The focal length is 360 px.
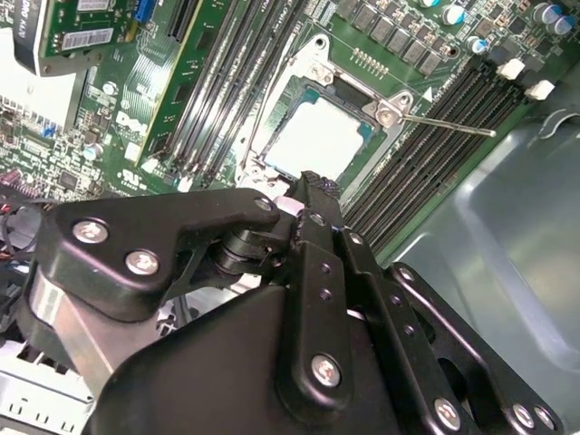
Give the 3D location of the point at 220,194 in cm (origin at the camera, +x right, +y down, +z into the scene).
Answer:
(-2.0, -0.6, 10.6)

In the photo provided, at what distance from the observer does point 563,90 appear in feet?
0.608

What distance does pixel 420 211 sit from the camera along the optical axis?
238 millimetres

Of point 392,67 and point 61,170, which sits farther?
point 61,170

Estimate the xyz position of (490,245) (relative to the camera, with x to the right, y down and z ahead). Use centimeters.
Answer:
(10.5, 1.5, 18.5)

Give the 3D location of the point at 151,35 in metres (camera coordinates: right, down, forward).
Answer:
(-0.074, -0.097, 0.193)

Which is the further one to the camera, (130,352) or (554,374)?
(554,374)

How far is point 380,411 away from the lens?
0.224ft

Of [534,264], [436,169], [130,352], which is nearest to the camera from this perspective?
[130,352]

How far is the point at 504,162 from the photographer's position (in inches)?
8.17

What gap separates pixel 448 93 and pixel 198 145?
148 millimetres

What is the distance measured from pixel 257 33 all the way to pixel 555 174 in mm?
164

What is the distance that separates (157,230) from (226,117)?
0.485 feet

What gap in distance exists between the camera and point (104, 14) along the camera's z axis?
154 mm

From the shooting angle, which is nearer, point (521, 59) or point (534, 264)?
point (534, 264)

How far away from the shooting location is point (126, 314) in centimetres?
6.5

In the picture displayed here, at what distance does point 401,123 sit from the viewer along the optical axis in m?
0.206

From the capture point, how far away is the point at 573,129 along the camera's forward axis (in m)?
0.174

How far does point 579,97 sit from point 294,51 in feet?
0.474

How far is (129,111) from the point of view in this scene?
0.216 metres

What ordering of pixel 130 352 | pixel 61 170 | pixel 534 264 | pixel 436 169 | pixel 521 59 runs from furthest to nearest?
1. pixel 61 170
2. pixel 436 169
3. pixel 521 59
4. pixel 534 264
5. pixel 130 352

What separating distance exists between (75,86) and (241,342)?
203 mm
